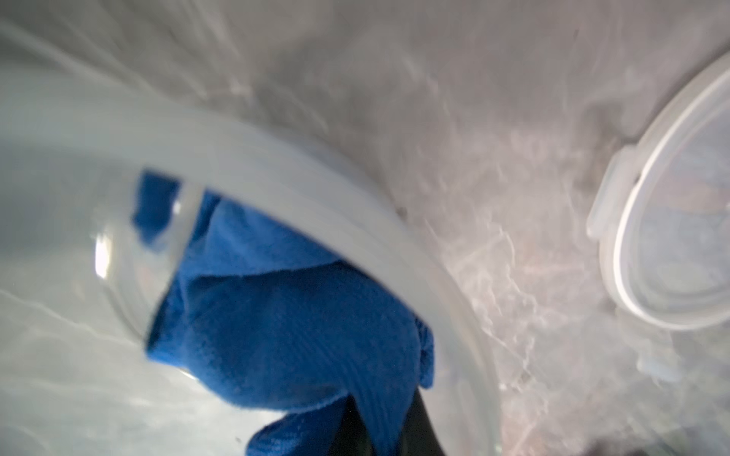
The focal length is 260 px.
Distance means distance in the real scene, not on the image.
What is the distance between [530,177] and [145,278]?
194 millimetres

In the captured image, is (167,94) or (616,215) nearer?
(167,94)

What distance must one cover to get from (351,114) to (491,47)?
0.208 feet

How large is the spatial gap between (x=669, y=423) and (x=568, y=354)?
143 millimetres

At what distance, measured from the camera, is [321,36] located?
9.8cm

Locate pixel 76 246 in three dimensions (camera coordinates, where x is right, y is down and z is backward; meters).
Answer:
(-0.133, 0.010, -0.114)

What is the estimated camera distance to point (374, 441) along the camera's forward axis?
61 mm

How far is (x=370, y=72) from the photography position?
10.4cm

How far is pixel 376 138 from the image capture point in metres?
0.113

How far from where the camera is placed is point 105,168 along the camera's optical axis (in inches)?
4.12

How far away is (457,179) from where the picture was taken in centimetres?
12.3

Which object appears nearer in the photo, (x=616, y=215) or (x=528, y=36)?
(x=528, y=36)

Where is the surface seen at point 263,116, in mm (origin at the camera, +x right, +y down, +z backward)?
(-46, -41, -105)

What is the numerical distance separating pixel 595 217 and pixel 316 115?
0.502 ft

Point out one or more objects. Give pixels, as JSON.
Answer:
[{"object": "blue cloth", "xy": [276, 316]}]

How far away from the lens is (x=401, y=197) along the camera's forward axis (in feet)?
0.404

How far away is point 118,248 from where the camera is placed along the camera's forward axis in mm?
117
